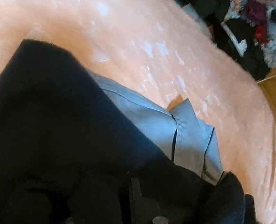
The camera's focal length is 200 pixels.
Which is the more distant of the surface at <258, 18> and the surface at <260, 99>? surface at <258, 18>
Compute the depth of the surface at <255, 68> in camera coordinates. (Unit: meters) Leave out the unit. 1.39
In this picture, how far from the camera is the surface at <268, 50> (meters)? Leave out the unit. 1.40
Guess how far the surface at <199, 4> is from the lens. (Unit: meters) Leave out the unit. 1.27
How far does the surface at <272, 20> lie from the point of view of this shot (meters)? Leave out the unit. 1.46
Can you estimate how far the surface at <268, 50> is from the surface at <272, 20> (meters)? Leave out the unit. 0.42
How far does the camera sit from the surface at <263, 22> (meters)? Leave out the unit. 1.40
